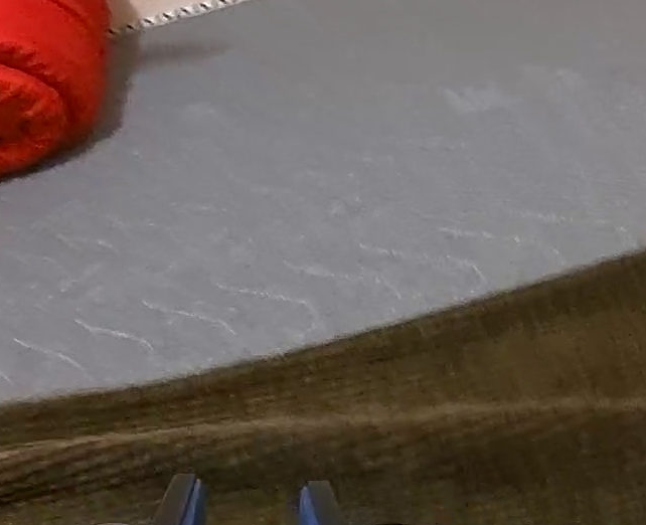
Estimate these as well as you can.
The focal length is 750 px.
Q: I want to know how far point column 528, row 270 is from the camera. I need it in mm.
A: 464mm
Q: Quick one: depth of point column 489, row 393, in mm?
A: 361mm
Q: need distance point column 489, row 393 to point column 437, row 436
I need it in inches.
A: 1.7in
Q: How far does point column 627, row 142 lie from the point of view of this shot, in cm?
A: 56.8cm
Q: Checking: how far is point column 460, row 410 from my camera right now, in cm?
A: 34.1cm
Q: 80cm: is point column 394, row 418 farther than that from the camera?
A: No
